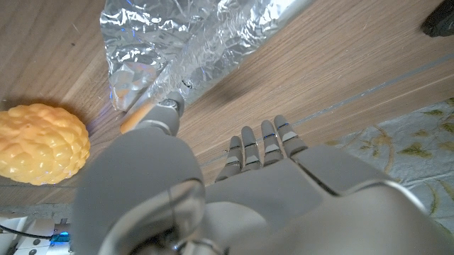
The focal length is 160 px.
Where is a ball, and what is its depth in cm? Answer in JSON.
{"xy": [39, 142], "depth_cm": 17.0}
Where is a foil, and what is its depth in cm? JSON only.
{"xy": [198, 42], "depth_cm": 14.1}
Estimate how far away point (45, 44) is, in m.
0.146
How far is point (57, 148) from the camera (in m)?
0.179
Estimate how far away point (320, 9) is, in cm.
16.5
